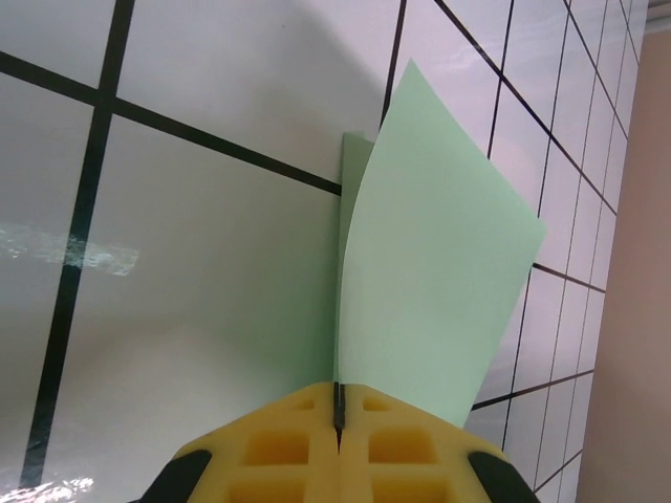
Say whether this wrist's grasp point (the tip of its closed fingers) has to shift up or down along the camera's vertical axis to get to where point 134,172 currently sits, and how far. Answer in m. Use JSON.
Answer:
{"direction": "up", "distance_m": 0.054}

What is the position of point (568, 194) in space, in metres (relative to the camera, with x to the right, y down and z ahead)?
(0.208, -0.053, 0.364)

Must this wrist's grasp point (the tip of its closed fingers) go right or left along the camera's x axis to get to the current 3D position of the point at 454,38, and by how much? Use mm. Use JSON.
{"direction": "right", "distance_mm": 58}

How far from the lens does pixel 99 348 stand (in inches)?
3.89

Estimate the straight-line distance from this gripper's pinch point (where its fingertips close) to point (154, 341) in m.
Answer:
0.052

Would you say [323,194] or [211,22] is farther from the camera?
[323,194]

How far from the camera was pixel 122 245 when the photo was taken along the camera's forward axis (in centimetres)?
10.0

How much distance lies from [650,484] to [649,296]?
0.768ft

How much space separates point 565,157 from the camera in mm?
349

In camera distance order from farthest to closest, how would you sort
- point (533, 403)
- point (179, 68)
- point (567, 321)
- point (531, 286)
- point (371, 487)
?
point (567, 321), point (533, 403), point (531, 286), point (179, 68), point (371, 487)

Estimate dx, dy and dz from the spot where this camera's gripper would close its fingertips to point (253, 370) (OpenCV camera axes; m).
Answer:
(-0.027, 0.003, 0.039)

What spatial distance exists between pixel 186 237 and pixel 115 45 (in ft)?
0.158

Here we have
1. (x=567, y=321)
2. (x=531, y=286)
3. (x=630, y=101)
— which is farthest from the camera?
(x=630, y=101)

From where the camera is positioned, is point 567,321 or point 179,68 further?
point 567,321

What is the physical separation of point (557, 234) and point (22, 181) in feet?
1.214

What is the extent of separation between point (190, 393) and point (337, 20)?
0.131 meters

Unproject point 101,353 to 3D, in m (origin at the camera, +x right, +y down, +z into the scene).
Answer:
(-0.056, 0.024, 0.099)

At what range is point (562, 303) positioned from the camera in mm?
384

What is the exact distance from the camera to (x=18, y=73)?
0.272 feet

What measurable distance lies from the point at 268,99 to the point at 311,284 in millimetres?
63

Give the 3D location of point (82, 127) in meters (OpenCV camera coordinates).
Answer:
(-0.056, -0.028, 0.092)

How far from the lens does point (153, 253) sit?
4.18 inches

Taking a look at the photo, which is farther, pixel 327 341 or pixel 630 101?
pixel 630 101

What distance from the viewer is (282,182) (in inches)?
5.29

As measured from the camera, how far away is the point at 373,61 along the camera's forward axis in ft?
0.525

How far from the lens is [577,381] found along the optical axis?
461 mm

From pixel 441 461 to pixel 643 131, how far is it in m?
0.668
